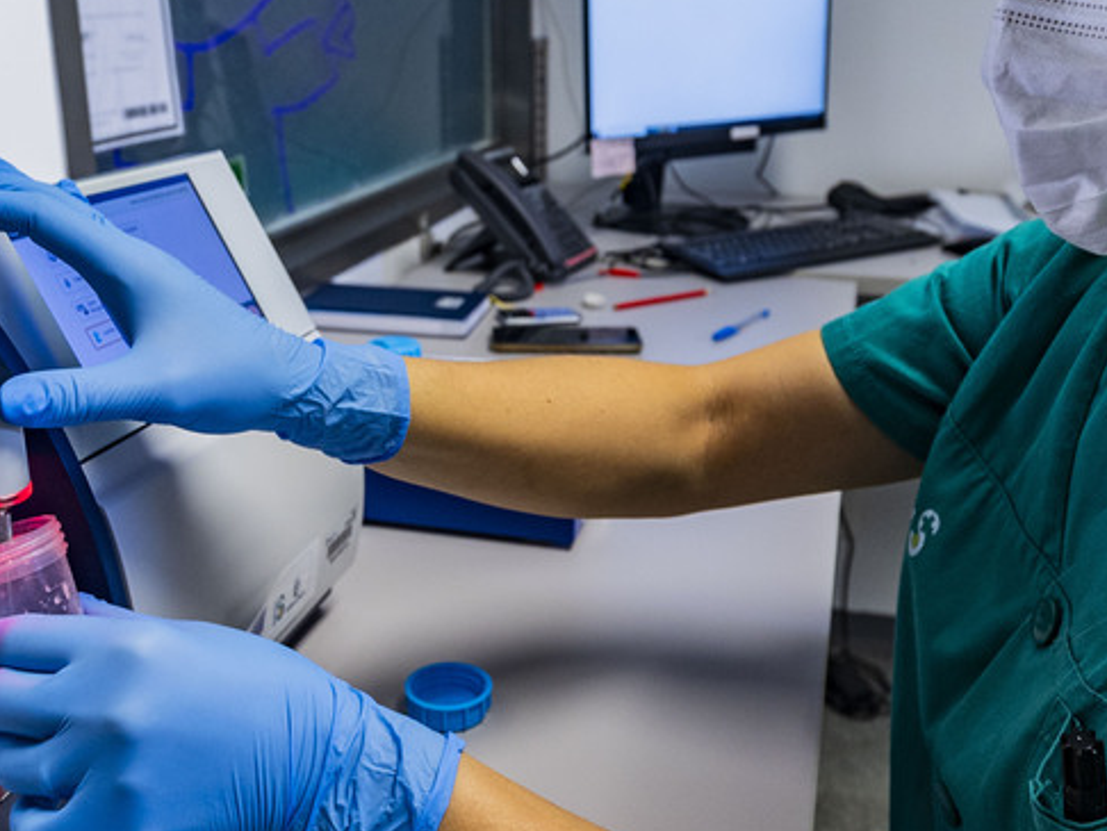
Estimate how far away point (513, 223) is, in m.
1.853
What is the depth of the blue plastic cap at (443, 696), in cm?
79.3
